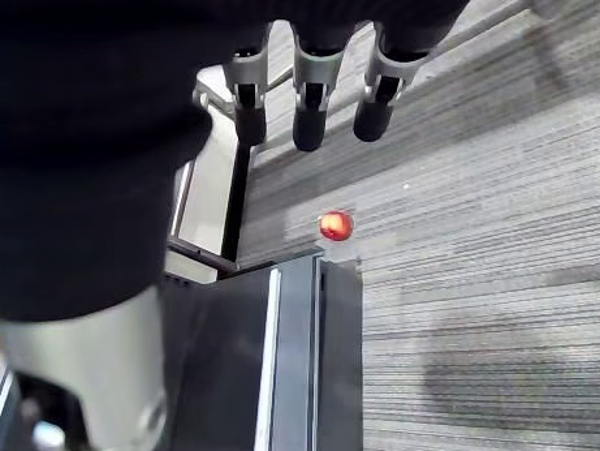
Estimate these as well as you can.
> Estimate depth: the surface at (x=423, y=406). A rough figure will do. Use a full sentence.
Measured from the camera, the surface at (x=423, y=406) is 24 inches away.
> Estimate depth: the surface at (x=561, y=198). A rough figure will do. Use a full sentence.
Measured from the camera, the surface at (x=561, y=198) is 24 inches away.
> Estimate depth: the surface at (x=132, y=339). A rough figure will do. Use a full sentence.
Measured from the camera, the surface at (x=132, y=339) is 3 inches away.
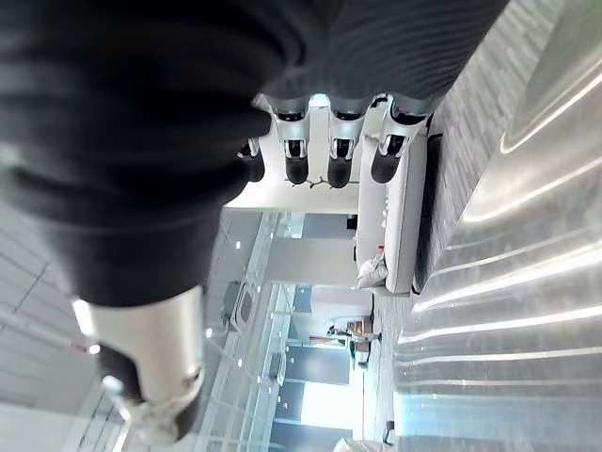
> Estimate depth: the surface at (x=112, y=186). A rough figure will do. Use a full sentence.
Measured from the camera, the surface at (x=112, y=186) is 2 inches away.
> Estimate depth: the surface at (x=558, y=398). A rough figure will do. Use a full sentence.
Measured from the camera, the surface at (x=558, y=398) is 5 inches away.
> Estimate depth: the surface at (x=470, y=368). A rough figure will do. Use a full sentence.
Measured from the camera, the surface at (x=470, y=368) is 9 inches away.
